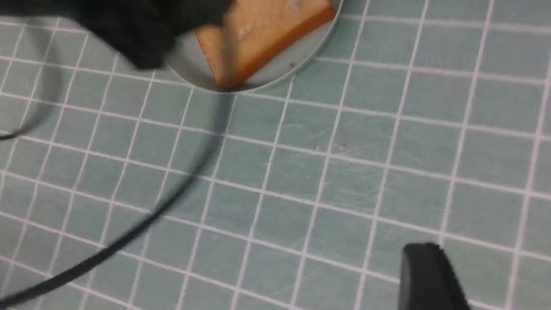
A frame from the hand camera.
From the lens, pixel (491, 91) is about 0.383m away.
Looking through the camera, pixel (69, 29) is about 0.575m away.
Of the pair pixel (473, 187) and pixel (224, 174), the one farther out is pixel (224, 174).
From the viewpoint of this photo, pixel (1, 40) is 0.615m away.
